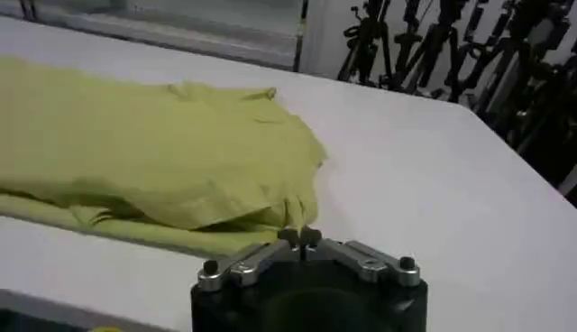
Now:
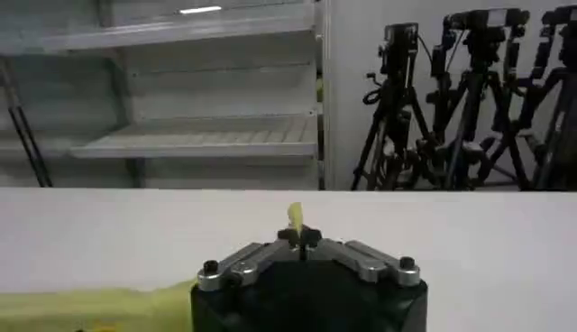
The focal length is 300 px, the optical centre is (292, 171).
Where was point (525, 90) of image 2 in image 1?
[478, 54]
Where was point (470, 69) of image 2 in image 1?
[437, 22]
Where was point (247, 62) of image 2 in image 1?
out of view
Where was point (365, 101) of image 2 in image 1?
[346, 34]
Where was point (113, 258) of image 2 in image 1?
[132, 72]
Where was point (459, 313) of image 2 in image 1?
[350, 126]
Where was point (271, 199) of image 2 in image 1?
[250, 69]
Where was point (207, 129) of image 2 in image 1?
[199, 28]
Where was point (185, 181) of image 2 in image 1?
hidden
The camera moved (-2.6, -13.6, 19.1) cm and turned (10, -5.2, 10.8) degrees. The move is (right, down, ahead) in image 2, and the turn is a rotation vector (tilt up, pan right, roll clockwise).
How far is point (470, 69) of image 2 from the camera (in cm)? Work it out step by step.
In image 1: (437, 22)
Lens distortion: small
Corrected for the turn = (437, 22) rotated by (-10, 5.2, -10.8) degrees = (434, 52)
Parallax in x = 434 - 470 = -36 px
Pixels from centre = 434 - 292 = 142 px
Depth = (focal length * move right - pixels from centre * move ahead) / parallax = (300 * (-2.6) - 142 * 19.1) / (-36) = (-780 - 2712.2) / (-36) = -3492.2 / (-36) = 97.0 cm
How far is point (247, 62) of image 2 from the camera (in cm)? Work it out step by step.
In image 1: out of view, so can't triangulate
Depth by eye: about 122.8 cm
